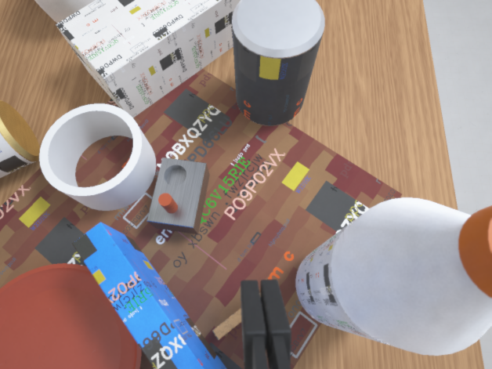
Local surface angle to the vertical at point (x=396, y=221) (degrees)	26°
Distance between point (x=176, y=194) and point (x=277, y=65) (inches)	5 in
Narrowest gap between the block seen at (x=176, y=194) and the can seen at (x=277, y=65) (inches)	3 in
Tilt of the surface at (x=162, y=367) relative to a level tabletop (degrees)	0°
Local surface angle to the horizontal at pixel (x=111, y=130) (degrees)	90°
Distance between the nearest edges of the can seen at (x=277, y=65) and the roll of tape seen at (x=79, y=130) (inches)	4 in
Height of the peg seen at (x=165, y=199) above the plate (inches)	1 in
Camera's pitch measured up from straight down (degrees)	20°
